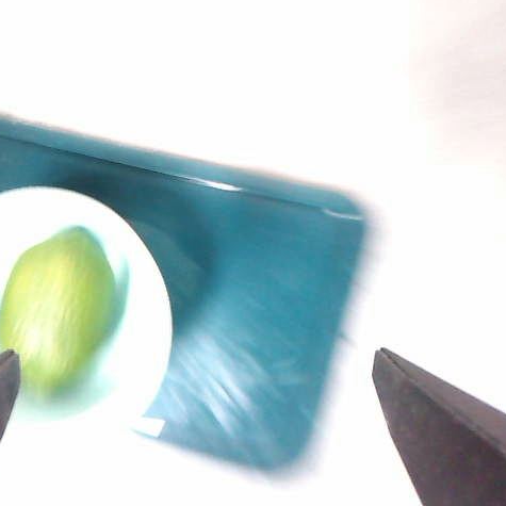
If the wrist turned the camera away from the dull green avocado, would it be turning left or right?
right

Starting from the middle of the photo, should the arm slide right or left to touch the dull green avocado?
left

